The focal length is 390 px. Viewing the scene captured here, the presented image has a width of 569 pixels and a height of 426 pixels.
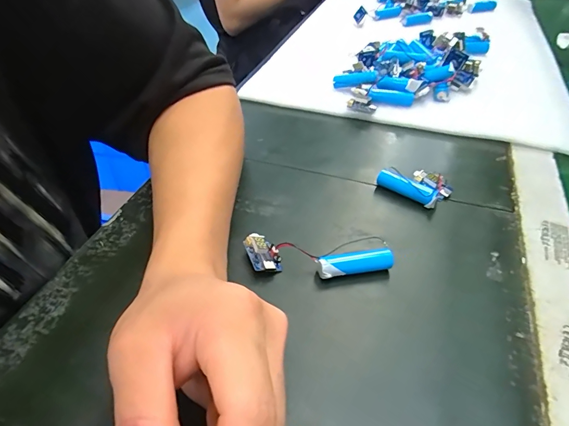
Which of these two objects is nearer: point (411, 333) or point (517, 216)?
point (411, 333)

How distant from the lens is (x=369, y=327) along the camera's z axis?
23.9 cm

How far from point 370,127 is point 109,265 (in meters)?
0.30

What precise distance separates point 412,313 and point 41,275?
0.910 ft

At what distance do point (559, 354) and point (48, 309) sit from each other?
12.18 inches

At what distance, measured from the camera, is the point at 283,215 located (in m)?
0.31

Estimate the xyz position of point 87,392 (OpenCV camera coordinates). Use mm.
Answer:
(-106, 97, 202)

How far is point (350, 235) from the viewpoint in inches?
11.51

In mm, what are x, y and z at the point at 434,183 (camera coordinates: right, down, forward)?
(123, -24, 321)

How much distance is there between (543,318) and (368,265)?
0.360 ft

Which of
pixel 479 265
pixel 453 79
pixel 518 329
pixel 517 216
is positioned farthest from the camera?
pixel 453 79

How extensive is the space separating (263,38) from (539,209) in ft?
2.93

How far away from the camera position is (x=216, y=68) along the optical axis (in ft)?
1.08

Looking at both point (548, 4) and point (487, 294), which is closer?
point (487, 294)

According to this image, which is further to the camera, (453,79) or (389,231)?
(453,79)

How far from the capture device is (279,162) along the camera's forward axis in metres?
0.37

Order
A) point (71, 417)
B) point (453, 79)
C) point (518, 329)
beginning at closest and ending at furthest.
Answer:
point (71, 417)
point (518, 329)
point (453, 79)

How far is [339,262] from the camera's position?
9.96 inches

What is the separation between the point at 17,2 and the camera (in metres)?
0.21

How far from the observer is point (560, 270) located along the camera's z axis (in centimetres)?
27.3

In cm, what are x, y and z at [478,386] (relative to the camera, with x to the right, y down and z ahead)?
(10.6, 9.5, 21.1)

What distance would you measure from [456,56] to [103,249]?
414mm

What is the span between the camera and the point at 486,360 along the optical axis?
0.22 metres
